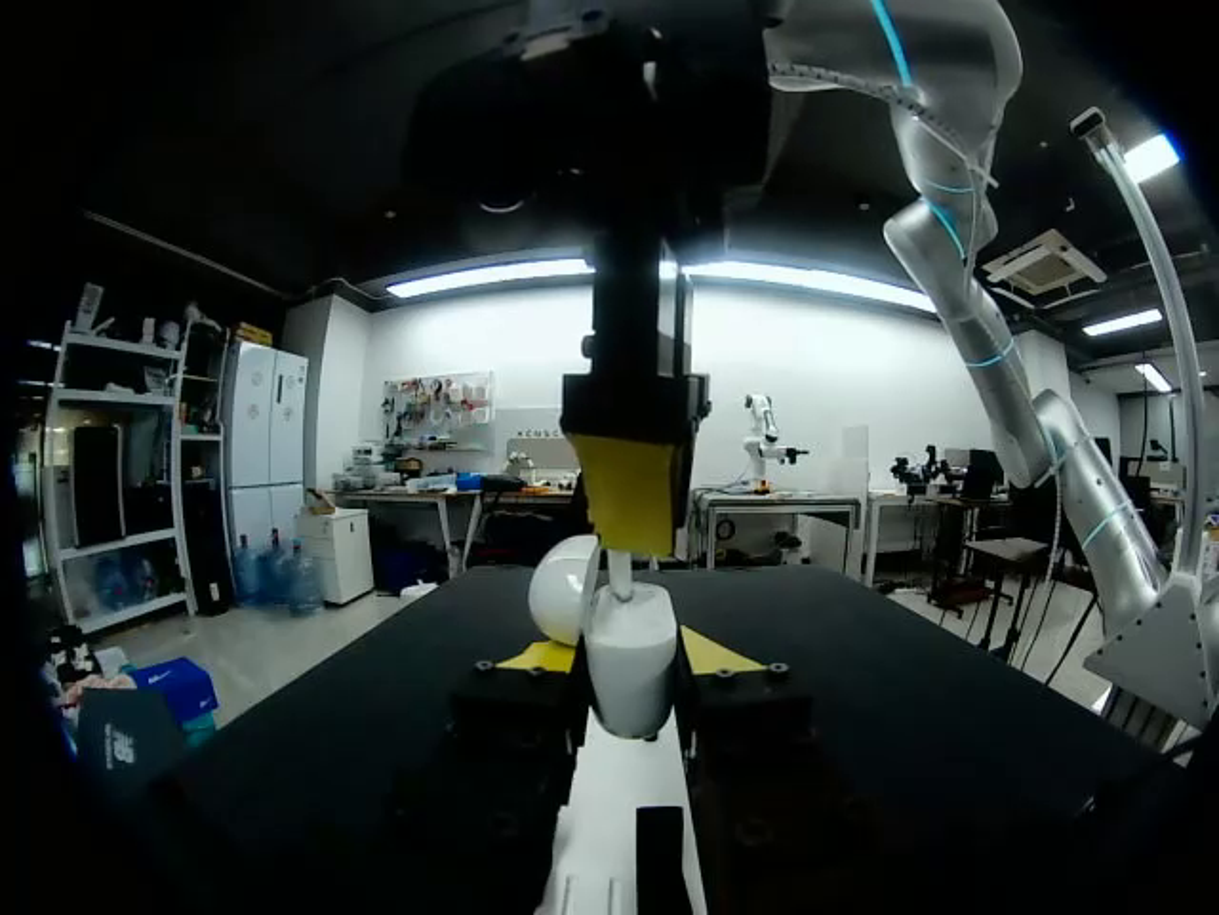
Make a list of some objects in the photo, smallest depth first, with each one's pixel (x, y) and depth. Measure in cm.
water bottle: [303, 597], 182.1 cm
computer monitor: [983, 473], 194.7 cm
white cabinet: [338, 542], 205.1 cm
white workbench: [707, 506], 230.7 cm
blue box: [463, 481], 276.1 cm

